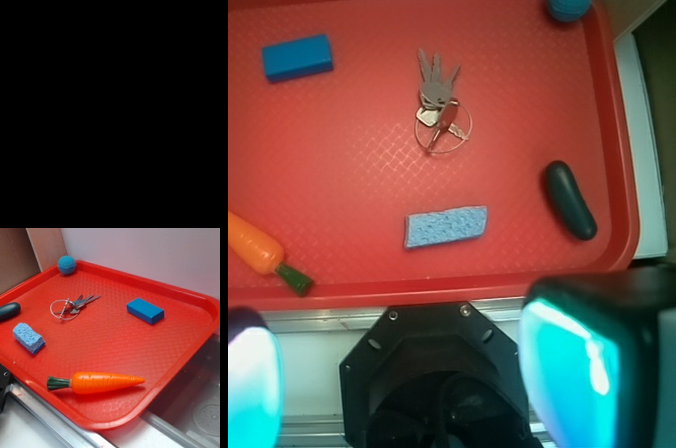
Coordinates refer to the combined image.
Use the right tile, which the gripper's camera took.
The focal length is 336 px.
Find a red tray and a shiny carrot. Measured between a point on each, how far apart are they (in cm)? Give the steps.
Red tray: pixel (390, 290), depth ≈ 28.0 cm
Shiny carrot: pixel (242, 236), depth ≈ 26.8 cm
Gap across the image ≈ 12.8 cm
Depth gap = 28.0 − 26.8 = 1.2 cm
Straight-line distance = √(gap across the image² + depth gap²) = √(12.8² + 1.2²) = 12.9 cm
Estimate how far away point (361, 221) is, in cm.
29.4
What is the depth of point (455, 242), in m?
0.29
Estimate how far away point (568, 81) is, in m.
0.31
